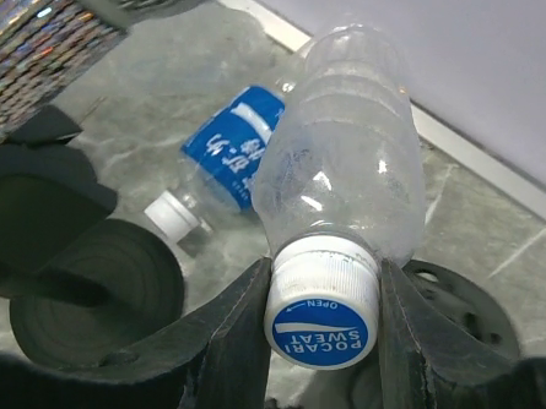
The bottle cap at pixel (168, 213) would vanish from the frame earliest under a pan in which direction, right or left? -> right
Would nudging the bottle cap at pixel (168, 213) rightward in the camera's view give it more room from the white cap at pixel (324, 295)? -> no
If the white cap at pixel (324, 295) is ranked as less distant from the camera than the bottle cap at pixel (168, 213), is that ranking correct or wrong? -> correct
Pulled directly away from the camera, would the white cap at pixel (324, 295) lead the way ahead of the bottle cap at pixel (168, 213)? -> no
